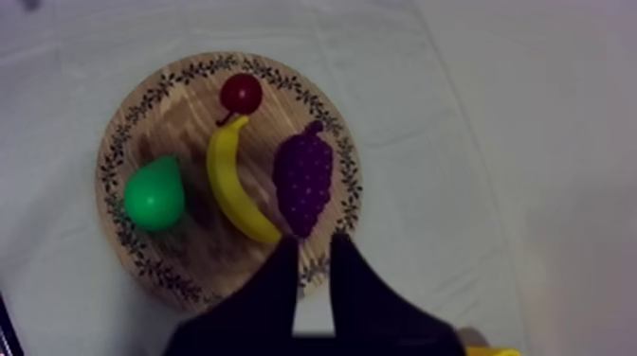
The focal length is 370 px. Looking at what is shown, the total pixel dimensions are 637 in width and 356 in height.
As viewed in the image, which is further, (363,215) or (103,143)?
(363,215)

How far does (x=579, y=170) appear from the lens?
0.42m

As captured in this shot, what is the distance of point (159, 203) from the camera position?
1.017ft

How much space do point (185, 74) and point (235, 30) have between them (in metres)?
0.09

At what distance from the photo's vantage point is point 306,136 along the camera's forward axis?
15.49 inches

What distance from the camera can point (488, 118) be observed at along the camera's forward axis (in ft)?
1.72

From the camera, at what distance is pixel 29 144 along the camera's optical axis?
30.8 cm

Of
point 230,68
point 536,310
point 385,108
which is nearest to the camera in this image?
point 230,68

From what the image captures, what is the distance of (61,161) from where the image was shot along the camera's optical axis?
1.058ft

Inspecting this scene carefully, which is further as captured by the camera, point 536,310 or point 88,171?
point 536,310

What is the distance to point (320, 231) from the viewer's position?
0.42 m

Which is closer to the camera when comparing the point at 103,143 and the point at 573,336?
the point at 103,143

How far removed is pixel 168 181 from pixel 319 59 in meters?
0.25

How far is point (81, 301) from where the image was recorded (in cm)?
31.1

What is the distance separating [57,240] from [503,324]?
25.16 inches

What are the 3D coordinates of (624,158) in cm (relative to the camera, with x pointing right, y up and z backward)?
(38.3, 2.7, -36.5)

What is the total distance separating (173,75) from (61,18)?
0.590 ft

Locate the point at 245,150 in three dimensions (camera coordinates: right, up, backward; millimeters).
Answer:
(-95, 33, -408)

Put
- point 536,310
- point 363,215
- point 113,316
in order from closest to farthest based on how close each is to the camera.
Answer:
point 113,316 < point 363,215 < point 536,310

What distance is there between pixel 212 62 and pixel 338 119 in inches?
6.61

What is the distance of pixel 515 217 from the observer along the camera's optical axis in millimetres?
530

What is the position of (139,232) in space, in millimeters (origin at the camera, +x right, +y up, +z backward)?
(-196, -55, -344)

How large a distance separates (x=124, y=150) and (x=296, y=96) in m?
0.21
